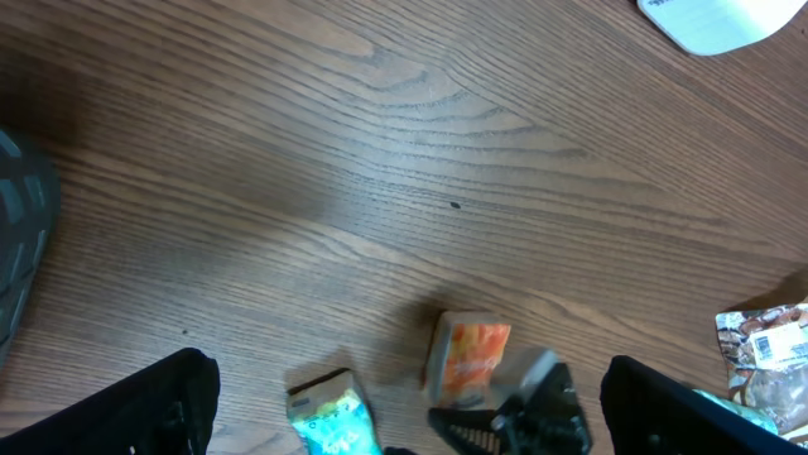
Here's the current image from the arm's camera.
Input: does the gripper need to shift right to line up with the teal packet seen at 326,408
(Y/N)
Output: N
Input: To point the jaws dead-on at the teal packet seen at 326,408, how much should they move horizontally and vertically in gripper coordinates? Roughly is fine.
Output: left: 5 centimeters and down: 16 centimeters
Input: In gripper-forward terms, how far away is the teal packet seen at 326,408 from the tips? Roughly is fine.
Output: 13 centimeters
